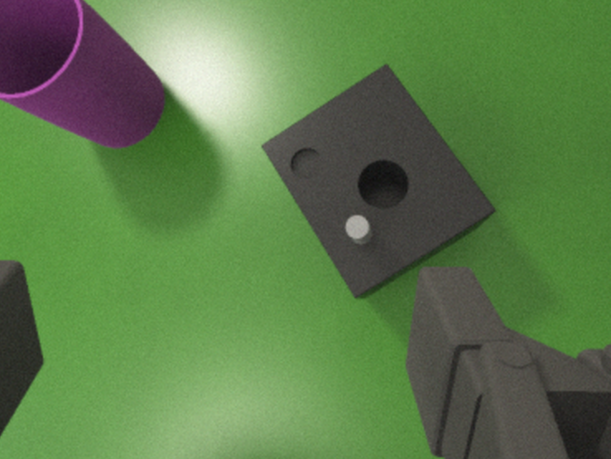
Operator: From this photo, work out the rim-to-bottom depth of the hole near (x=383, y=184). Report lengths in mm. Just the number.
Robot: 32
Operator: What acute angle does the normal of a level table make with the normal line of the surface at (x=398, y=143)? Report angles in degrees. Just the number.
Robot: 0
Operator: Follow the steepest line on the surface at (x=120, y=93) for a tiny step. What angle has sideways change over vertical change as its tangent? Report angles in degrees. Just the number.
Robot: 2
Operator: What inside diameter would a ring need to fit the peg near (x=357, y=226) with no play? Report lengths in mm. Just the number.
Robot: 9
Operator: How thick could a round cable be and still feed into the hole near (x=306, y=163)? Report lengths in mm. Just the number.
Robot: 14
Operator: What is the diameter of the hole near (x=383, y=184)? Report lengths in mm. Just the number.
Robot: 22
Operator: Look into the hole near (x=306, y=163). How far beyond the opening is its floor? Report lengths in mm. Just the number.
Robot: 3
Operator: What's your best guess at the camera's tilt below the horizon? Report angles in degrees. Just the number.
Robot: 77
